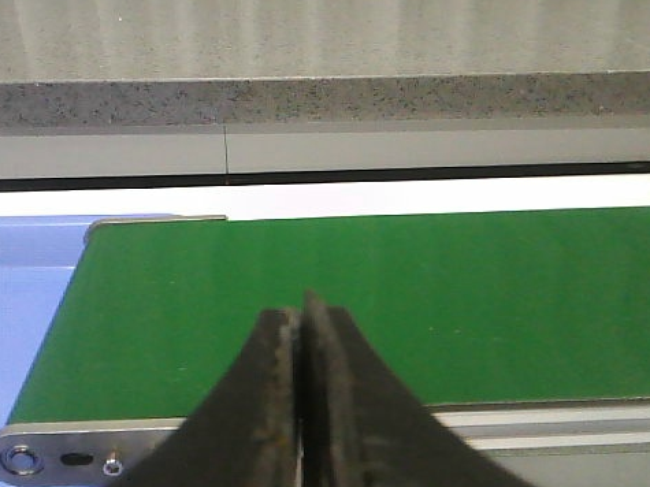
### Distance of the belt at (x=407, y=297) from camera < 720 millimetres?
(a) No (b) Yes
b

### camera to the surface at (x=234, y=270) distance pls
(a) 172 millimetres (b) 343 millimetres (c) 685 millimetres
b

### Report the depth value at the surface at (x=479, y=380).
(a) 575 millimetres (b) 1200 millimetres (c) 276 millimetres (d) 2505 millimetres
c

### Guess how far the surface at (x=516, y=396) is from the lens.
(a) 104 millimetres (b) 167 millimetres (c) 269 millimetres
c

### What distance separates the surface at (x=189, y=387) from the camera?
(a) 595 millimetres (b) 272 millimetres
b

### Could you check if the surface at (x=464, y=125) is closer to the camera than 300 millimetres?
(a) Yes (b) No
b

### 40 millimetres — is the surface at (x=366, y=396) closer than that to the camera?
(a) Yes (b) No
b

